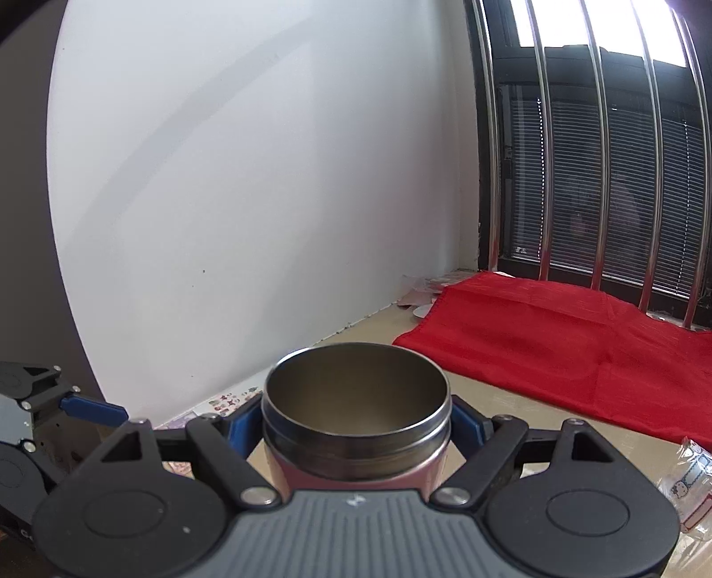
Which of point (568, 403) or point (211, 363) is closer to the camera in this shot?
point (568, 403)

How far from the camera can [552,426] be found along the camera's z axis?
12.28 inches

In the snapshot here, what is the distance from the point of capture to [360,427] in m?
0.154

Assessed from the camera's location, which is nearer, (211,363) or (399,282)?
(211,363)

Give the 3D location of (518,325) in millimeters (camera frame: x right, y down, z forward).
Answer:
(251, 5, 479)

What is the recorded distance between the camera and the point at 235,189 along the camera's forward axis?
355 millimetres

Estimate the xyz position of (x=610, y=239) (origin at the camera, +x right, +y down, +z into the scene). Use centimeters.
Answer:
(55.9, -18.2, 56.2)

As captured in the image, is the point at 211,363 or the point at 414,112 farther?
the point at 414,112

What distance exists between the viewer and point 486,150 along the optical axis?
0.714 m

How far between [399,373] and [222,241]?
0.305 meters

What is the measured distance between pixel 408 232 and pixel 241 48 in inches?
18.91

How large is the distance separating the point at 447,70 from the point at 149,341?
878 millimetres

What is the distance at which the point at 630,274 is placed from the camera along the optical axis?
21.75 inches

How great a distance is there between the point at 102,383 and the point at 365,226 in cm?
46.8

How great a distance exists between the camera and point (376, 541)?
4.5 centimetres

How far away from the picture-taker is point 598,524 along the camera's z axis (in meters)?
0.039

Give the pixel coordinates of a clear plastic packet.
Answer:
[685, 485]

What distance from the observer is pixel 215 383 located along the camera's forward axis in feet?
1.301
